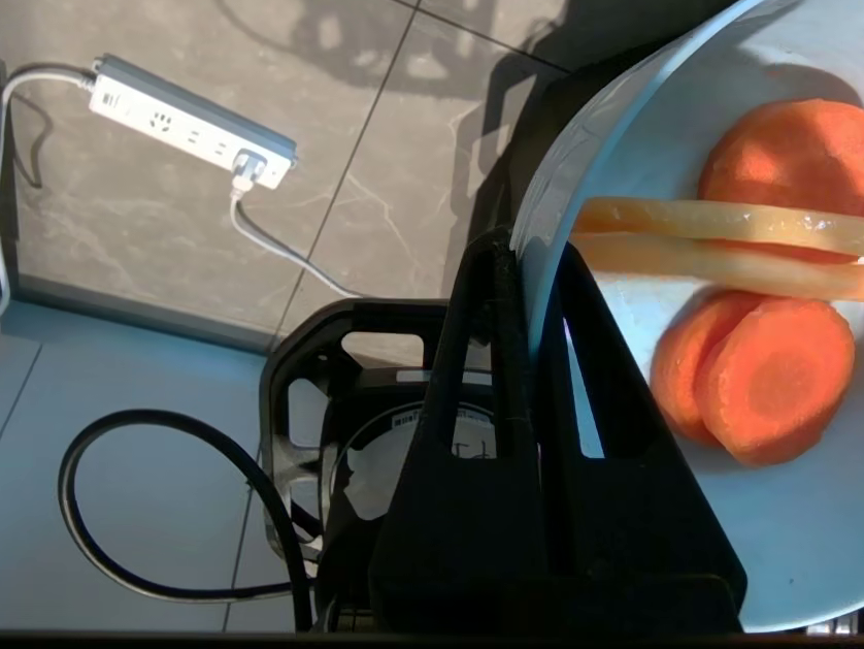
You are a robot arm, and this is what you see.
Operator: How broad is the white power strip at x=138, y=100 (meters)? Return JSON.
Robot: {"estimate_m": 0.07}
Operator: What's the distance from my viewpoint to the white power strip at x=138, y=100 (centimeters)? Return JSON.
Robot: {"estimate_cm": 73}
